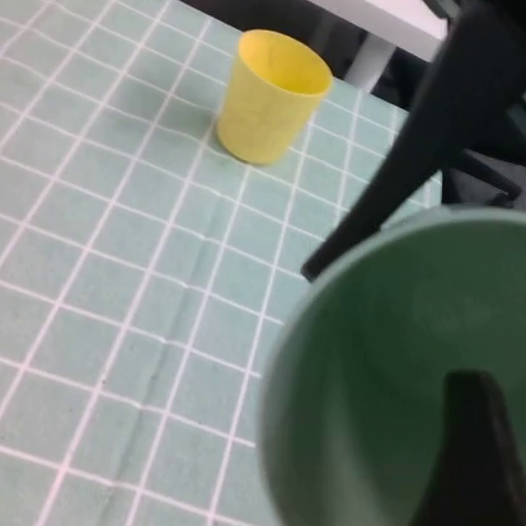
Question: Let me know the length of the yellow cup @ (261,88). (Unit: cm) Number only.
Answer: 10.1

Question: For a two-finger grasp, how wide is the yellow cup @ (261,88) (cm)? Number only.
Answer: 6.5

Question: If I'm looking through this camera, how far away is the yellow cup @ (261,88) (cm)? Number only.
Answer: 55.2

